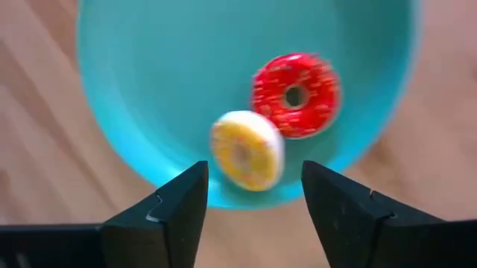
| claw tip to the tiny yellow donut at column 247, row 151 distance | 1.0 inches |
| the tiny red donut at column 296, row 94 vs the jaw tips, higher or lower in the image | Higher |
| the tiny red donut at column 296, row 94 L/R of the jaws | Right |
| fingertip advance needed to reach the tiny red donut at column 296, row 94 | 1.6 inches |
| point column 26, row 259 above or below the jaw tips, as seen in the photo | Below |
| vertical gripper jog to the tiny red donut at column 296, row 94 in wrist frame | Up 1.1 inches |
